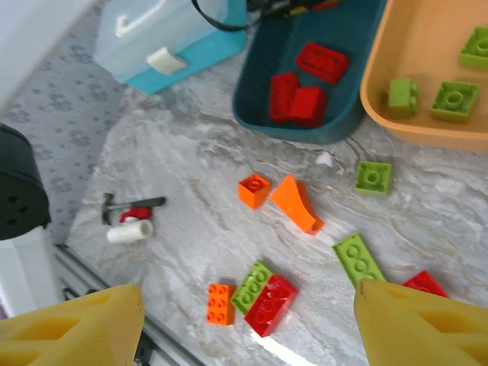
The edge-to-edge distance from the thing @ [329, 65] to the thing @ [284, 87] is 0.009 m.
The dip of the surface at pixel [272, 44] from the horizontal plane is 81°.
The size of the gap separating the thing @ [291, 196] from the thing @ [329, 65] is 0.129 m.
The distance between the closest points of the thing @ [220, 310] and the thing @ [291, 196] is 0.119 m.
